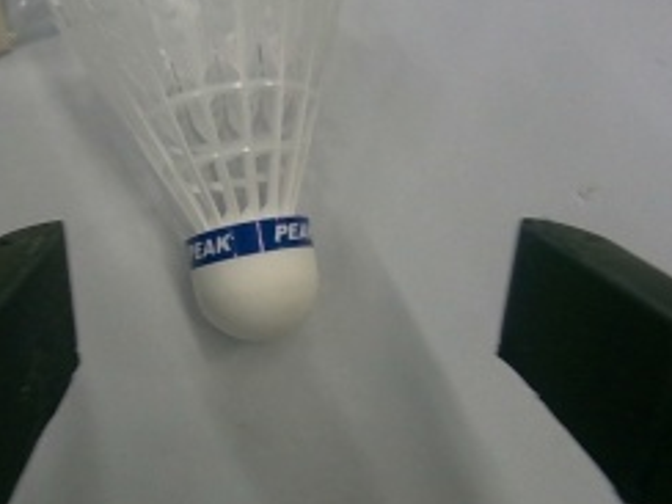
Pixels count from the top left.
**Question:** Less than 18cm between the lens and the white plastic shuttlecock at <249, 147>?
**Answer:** yes

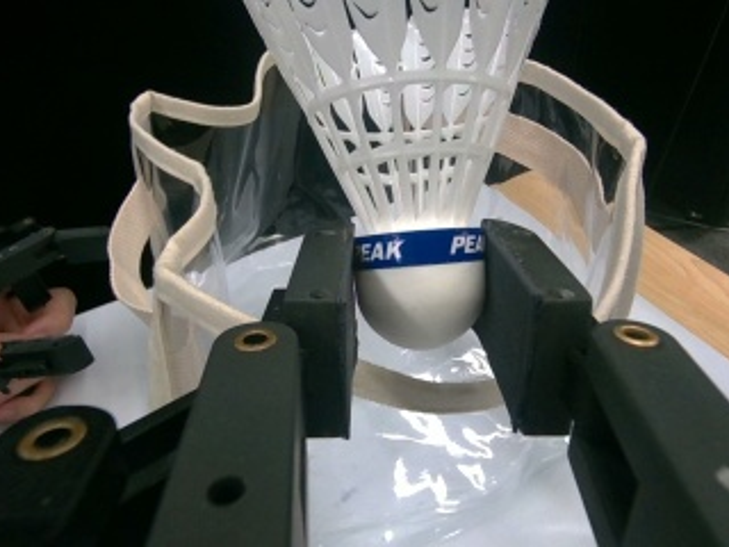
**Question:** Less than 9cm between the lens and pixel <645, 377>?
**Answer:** yes

